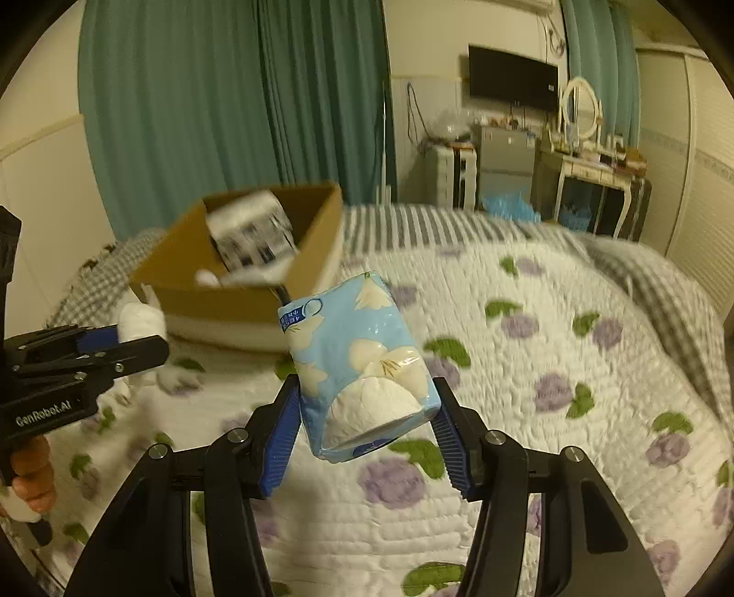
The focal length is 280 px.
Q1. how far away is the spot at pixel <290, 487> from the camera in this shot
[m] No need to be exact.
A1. The depth is 0.18 m.

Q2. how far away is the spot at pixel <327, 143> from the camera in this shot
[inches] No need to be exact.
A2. 75 in.

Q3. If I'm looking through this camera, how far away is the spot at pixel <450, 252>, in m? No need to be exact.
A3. 0.38 m or so.

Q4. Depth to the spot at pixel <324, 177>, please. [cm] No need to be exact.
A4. Depth: 207 cm.

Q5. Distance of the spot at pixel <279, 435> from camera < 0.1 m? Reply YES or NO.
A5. YES.

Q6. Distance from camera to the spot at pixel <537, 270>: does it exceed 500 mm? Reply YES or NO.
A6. NO.

